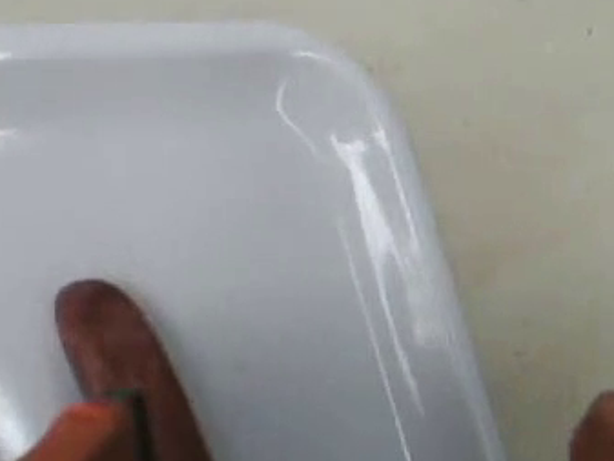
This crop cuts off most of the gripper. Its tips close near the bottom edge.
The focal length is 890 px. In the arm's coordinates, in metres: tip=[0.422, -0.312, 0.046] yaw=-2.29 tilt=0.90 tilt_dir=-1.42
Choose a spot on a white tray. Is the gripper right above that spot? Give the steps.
White tray: at (223, 170)
Where the gripper would land: (227, 460)
Offset right in the image ~ 0.004 m
Offset up in the image ~ 0.055 m
Image right, in the arm's axes = (cos(yaw), sin(yaw)) = (cos(-2.29), sin(-2.29)) = (-0.659, -0.752)
Image up, in the arm's axes = (-sin(yaw), cos(yaw)) = (0.752, -0.659)
Move = offset right * image right + offset up * image up = 0.004 * (-0.659, -0.752) + 0.055 * (0.752, -0.659) = (0.039, -0.039) m
New position = tip + move = (0.422, -0.312) + (0.039, -0.039) = (0.461, -0.351) m
Length of the move = sqrt(0.039**2 + (-0.039)**2) = 0.055 m
Lined up (within 0.02 m)? 0.055 >= 0.02, so no
